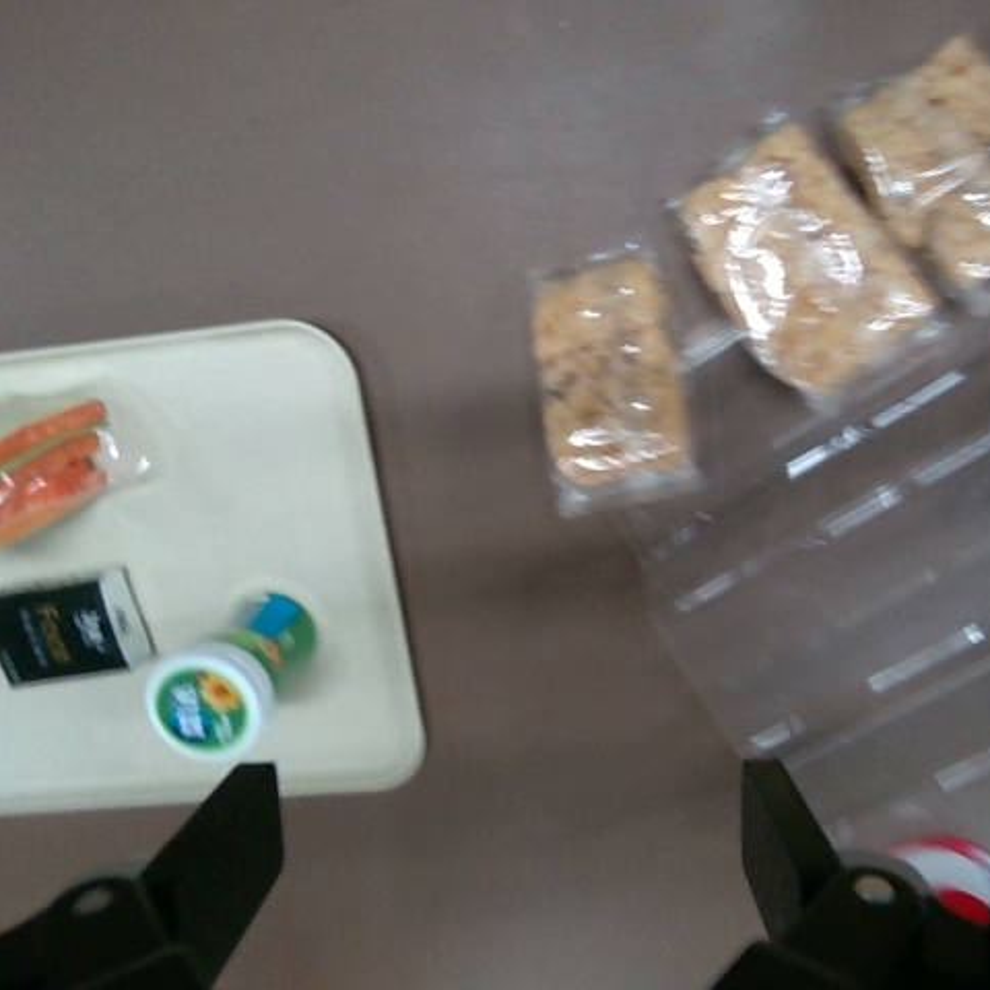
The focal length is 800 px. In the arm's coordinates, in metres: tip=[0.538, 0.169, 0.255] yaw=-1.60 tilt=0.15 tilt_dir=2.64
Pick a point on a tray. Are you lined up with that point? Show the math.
Tray: at (258, 496)
Going straight down, the gripper lands at: (580, 493)
Offset right in the picture ≈ -0.175 m
Offset up in the picture ≈ -0.015 m
Picture right, in the arm's axes = (cos(yaw), sin(yaw)) = (cos(-1.60), sin(-1.60)) = (-0.029, -1.000)
Picture up, in the arm's axes = (-sin(yaw), cos(yaw)) = (1.000, -0.029)
Move = offset right * picture right + offset up * picture up = -0.175 * (-0.029, -1.000) + (-0.015) * (1.000, -0.029) = (-0.010, 0.175) m
New position = tip + move = (0.538, 0.169) + (-0.010, 0.175) = (0.528, 0.344) m
Distance to move = sqrt((-0.010)^2 + 0.175^2) = 0.175 m
Lined up (within 0.02 m)? 0.175 >= 0.02, so no
